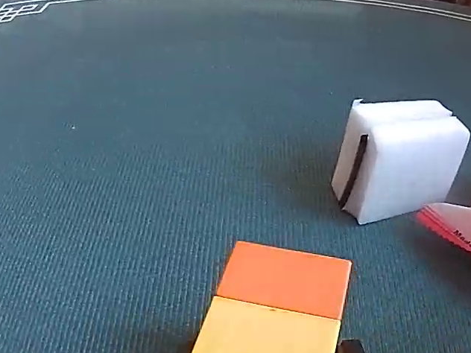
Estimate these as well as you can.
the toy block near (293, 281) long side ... 0.03 meters.
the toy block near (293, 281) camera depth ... 0.12 meters.
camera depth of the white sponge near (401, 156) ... 0.18 meters.
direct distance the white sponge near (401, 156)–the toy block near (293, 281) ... 0.09 meters.
